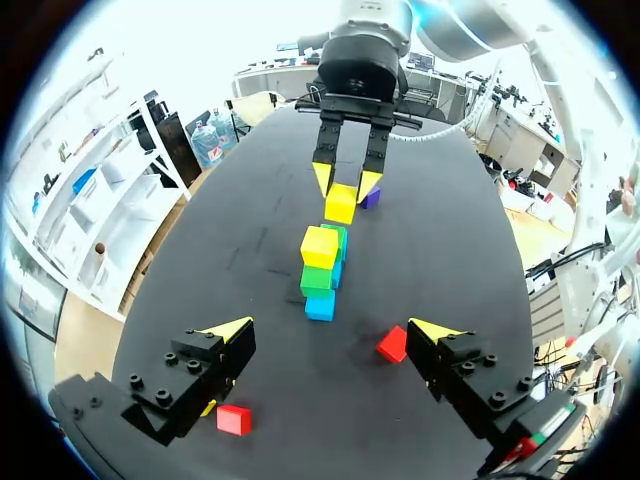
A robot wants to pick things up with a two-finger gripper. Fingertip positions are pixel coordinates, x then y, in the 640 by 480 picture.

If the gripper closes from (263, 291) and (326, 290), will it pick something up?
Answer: No

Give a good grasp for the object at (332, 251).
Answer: [[289, 269], [351, 265]]

